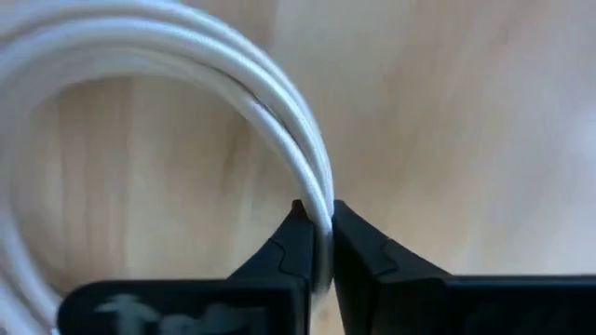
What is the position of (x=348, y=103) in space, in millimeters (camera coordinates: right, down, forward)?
(18, -22, 107)

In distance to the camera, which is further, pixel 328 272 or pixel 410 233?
pixel 410 233

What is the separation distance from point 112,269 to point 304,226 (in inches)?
3.86

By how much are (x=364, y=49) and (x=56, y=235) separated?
0.14 m

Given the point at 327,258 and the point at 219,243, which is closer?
the point at 327,258

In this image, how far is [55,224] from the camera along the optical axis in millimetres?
124

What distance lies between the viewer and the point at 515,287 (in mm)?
35

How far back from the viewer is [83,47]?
0.09 meters

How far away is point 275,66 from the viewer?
0.10 meters

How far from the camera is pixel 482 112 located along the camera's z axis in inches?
4.22

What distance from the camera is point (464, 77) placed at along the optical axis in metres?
0.10

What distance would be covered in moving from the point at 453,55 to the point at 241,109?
0.07 m

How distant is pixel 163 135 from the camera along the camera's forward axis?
11.2cm

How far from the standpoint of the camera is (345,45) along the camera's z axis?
0.10 metres

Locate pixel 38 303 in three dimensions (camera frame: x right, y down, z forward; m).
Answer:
(-0.108, 0.058, 0.126)

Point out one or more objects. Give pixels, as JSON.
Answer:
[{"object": "white HDMI cable", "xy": [271, 103]}]

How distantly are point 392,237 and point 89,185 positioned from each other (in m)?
0.12
